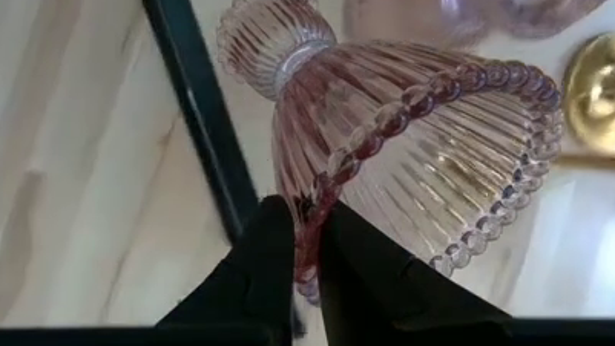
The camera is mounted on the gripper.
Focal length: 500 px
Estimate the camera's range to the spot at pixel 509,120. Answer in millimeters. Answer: approx. 133 millimeters
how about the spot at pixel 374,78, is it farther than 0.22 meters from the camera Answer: no
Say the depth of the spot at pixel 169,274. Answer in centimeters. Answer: approx. 37.1 centimeters
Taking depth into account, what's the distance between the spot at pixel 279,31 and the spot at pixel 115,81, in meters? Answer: approx. 0.241 meters
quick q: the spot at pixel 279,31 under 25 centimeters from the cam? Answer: yes
